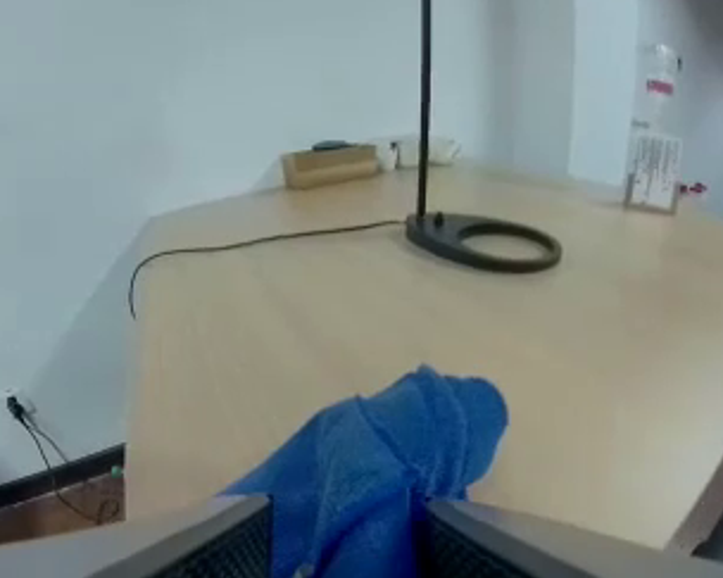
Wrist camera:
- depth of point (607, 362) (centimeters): 23.7
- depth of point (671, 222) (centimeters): 52.3
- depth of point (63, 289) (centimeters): 77.8
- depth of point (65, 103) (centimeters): 64.9
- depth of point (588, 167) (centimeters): 121.4
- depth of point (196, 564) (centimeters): 6.1
